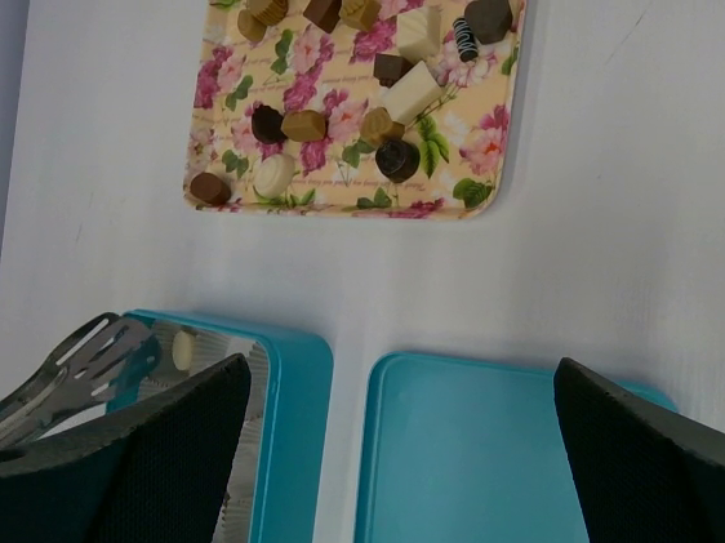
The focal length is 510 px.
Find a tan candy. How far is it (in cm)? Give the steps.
Position in the image: (379, 128)
Endpoints: (369, 143), (390, 119)
Size in pixels = √((390 − 369)² + (143 − 119)²) = 32 px
Physical size ≈ 2.1 cm
Distance = focal length × physical size ÷ size in pixels = 510 × 2.1 ÷ 32 = 33.5 cm
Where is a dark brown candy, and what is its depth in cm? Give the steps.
Position in the image: (397, 155)
Endpoints: (384, 145), (413, 174)
Size in pixels = √((413 − 384)² + (174 − 145)²) = 41 px
Physical size ≈ 2.7 cm
Distance = focal length × physical size ÷ size in pixels = 510 × 2.7 ÷ 41 = 33.6 cm
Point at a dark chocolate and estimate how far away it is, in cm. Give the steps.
Position in the image: (268, 119)
Endpoints: (269, 106), (269, 143)
Size in pixels = 143 − 106 = 37 px
Physical size ≈ 2.8 cm
Distance = focal length × physical size ÷ size in pixels = 510 × 2.8 ÷ 37 = 38.6 cm
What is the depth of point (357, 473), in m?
0.346
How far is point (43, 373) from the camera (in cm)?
32.8
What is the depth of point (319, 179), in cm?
37.5
